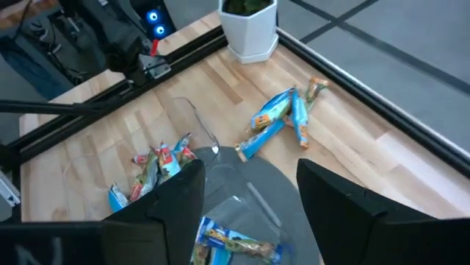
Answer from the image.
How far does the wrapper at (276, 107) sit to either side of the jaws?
right: 7.4 cm
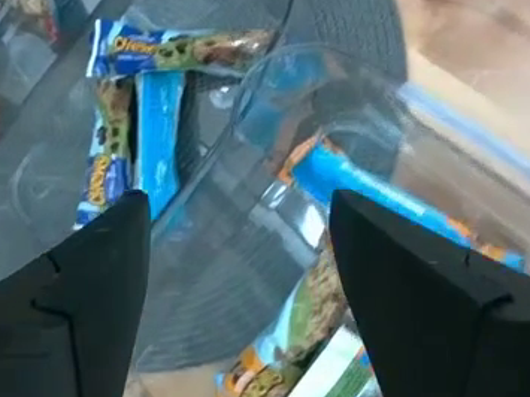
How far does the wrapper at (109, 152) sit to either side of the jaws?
left: 7.2 cm
